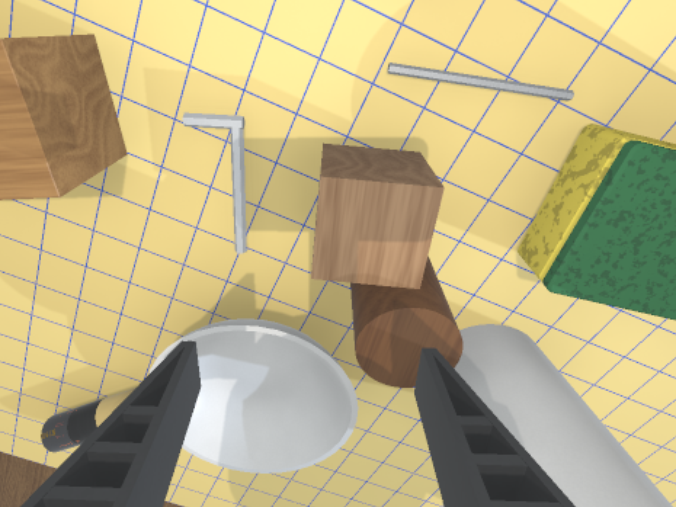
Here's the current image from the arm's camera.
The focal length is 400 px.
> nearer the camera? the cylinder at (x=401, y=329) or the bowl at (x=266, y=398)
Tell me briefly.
The cylinder is nearer the lens.
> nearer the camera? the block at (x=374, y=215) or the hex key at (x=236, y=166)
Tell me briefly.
The block is nearer the lens.
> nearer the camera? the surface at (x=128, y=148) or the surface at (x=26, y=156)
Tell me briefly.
The surface at (x=26, y=156) is nearer the lens.
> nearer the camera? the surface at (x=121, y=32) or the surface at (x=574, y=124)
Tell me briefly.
The surface at (x=121, y=32) is nearer the lens.
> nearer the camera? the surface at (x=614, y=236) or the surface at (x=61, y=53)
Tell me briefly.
The surface at (x=61, y=53) is nearer the lens.
